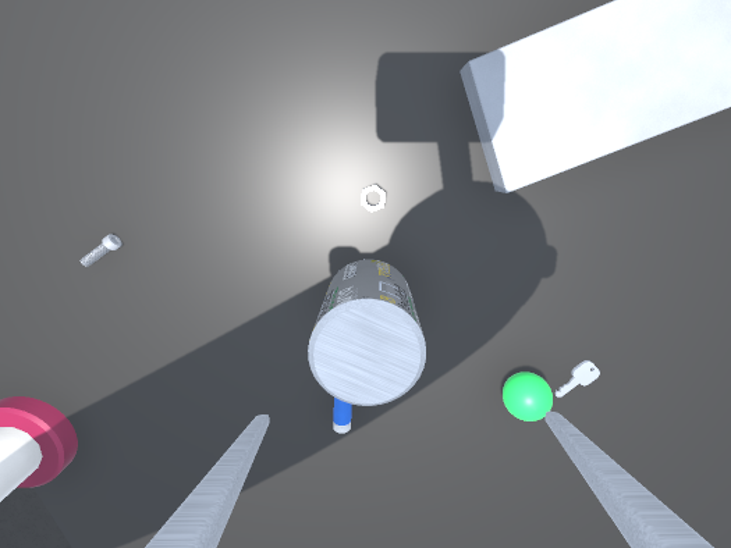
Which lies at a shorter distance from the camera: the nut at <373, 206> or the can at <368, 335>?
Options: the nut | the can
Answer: the can
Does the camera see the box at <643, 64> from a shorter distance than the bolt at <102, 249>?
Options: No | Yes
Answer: Yes
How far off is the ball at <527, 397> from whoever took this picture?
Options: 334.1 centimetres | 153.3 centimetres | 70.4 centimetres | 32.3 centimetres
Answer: 32.3 centimetres
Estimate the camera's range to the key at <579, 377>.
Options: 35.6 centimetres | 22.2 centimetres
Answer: 35.6 centimetres
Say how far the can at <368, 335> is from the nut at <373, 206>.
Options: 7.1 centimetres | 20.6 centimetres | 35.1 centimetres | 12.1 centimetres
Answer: 12.1 centimetres
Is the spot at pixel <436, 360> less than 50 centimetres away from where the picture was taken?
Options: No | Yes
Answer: Yes
